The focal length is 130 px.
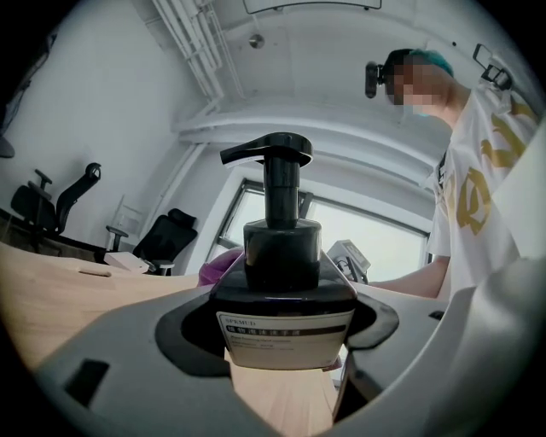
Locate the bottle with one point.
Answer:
(281, 274)

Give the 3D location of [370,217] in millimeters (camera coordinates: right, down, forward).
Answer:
(1072, -22, 1308)

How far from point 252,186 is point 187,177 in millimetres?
953

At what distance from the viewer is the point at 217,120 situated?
1084 mm

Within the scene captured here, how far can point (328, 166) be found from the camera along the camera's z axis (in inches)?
49.05

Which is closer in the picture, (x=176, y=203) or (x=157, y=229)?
(x=157, y=229)

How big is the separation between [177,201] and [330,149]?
1.925 metres

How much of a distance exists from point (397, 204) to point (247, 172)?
66.70 inches

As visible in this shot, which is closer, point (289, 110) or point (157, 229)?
point (289, 110)

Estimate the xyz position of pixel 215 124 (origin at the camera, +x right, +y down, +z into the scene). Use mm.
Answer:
(-671, -1024, 1128)

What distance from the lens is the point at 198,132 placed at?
4.672 ft

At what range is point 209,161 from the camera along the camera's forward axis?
1608 mm

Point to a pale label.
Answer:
(285,328)

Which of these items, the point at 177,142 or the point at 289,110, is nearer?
the point at 289,110

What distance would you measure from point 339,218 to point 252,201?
1.110 metres

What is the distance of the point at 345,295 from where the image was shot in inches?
2.54

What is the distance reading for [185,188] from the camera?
154.4 centimetres

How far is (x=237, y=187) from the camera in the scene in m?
1.644

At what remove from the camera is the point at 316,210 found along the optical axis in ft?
4.879
